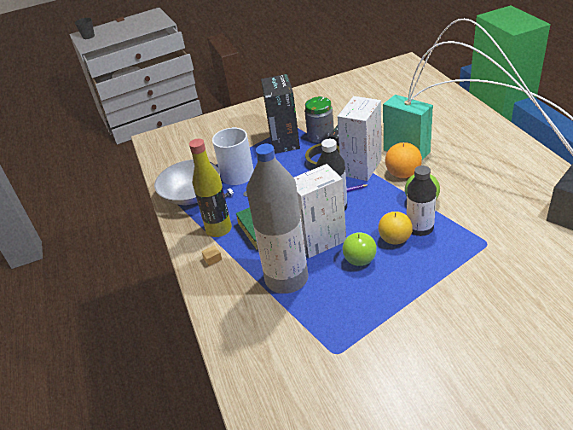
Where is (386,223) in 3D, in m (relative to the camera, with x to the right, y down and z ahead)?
(0.200, 0.016, 1.155)

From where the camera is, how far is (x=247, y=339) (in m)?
1.047

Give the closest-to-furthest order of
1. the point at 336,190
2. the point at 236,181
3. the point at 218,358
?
the point at 218,358, the point at 336,190, the point at 236,181

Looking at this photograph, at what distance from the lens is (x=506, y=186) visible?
50.58 inches

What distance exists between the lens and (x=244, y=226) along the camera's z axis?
1.244 m

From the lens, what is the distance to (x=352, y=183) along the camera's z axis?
1357 millimetres

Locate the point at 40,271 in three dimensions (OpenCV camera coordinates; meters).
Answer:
(-1.022, 0.236, 2.361)

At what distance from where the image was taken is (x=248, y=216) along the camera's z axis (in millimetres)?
1262

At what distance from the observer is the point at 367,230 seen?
1228 mm

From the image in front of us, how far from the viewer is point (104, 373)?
193.8cm

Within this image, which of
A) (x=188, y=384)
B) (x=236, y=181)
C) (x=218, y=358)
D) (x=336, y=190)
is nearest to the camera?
(x=218, y=358)

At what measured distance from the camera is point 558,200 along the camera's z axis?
1.143 m

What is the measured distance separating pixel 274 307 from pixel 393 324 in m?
0.225

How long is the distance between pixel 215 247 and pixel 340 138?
0.380 meters

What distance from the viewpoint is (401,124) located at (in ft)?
4.437

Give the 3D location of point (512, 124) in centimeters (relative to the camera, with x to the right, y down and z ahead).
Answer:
(56.7, -22.6, 145.9)

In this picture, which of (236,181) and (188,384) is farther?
(188,384)

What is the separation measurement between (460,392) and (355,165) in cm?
59.0

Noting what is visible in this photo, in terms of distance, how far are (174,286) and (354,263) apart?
1233 mm

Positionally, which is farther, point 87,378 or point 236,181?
point 87,378

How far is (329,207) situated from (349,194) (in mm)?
209

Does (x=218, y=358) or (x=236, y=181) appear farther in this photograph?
(x=236, y=181)

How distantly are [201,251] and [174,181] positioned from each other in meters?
0.281
